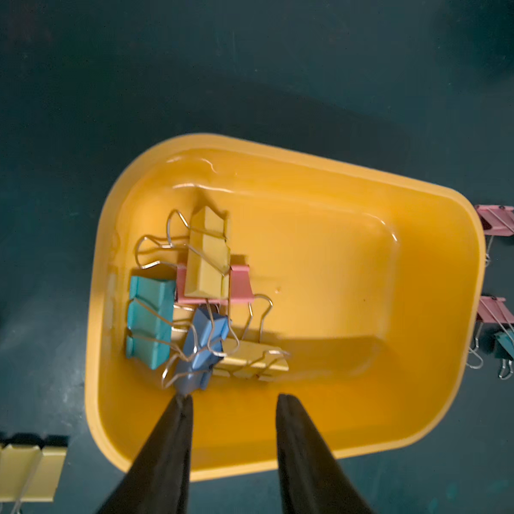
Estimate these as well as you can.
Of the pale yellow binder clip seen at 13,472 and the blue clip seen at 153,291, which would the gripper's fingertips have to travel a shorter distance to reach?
The blue clip
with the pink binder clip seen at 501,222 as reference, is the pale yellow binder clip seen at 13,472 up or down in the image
Down
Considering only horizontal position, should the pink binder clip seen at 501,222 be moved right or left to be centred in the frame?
Left
